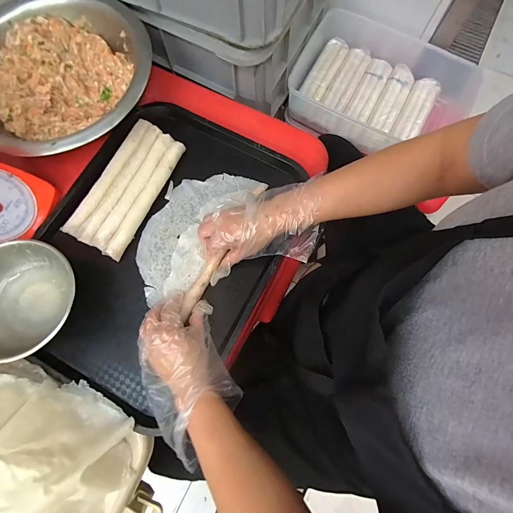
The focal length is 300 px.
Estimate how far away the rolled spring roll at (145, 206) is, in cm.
47.0
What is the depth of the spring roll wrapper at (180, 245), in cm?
46.2
